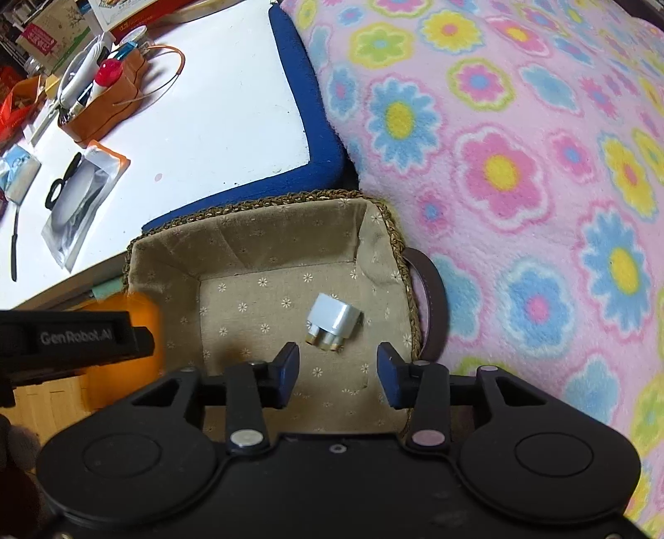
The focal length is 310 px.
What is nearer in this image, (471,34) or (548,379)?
(548,379)

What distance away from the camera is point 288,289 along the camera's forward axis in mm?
301

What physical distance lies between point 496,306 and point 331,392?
174mm

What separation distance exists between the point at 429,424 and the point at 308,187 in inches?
9.18

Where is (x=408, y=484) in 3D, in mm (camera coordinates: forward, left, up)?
(44, -12, -37)

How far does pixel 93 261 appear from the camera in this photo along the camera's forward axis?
275 mm

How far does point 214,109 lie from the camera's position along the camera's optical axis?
307mm

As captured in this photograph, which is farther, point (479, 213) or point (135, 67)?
point (135, 67)

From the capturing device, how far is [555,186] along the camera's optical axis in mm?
151

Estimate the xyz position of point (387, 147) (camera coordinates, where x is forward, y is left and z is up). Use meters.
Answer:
(0.213, -0.035, 0.094)

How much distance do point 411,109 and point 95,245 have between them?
0.359m

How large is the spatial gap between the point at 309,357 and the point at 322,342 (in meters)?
0.022

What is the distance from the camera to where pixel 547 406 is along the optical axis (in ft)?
0.198

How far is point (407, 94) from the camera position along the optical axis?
0.643 ft

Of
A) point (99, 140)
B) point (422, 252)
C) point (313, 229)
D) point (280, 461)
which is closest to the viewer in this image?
point (280, 461)

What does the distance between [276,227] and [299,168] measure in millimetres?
64

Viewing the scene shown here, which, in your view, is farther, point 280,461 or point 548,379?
point 548,379

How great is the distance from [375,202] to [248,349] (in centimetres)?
18.7

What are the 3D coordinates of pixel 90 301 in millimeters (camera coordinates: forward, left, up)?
(333, 355, -37)

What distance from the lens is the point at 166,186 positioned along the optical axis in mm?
285

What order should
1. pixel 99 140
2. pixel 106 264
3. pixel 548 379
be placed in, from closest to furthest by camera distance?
pixel 548 379
pixel 106 264
pixel 99 140

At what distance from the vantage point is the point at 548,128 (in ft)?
0.516

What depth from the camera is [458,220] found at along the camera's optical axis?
179 millimetres
